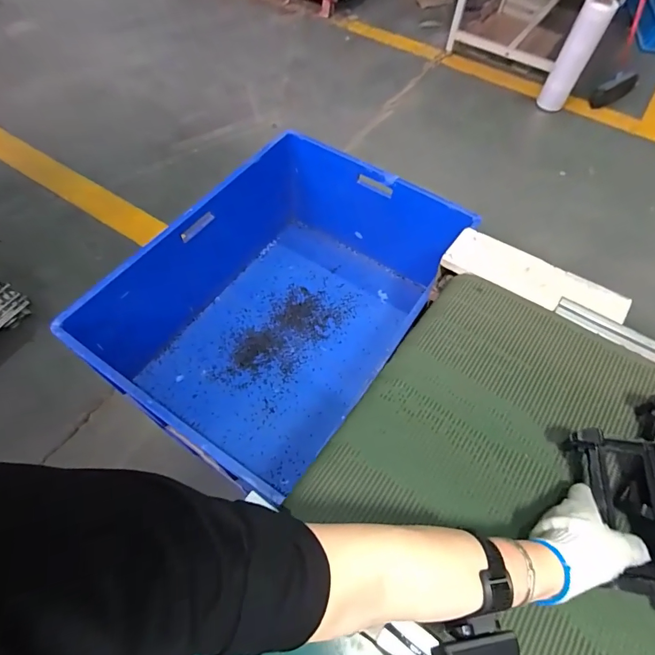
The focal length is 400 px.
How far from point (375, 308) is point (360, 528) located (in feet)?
3.044

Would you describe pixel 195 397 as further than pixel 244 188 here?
No

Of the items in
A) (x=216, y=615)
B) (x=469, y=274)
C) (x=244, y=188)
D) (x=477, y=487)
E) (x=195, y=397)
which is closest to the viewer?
(x=216, y=615)

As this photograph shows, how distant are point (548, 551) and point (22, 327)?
5.799 ft

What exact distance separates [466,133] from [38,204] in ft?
6.876

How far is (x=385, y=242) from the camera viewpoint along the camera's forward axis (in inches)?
48.19

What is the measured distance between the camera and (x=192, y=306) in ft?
3.911

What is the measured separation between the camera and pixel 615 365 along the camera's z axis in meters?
0.615

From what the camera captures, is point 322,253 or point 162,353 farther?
point 322,253

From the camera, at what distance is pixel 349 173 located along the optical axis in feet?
3.675

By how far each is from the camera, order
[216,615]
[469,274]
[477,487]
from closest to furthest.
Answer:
[216,615]
[477,487]
[469,274]

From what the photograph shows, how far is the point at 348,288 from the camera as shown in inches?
49.45

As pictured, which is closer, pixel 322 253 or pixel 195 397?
pixel 195 397

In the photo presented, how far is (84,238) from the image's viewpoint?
1.684 metres

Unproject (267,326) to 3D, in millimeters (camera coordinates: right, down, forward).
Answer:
(-175, -4, 1187)

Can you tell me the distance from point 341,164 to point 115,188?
4.515 feet

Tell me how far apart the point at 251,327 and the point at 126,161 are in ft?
4.483

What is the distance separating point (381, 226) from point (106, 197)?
137.4cm

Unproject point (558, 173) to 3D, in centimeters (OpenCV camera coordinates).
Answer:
(113.7, -75.6, 198.3)

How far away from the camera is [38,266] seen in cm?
159.1

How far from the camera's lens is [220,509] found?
0.269 metres

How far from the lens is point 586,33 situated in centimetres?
198.2

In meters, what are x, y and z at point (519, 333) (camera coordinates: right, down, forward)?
(0.310, 0.009, 0.652)
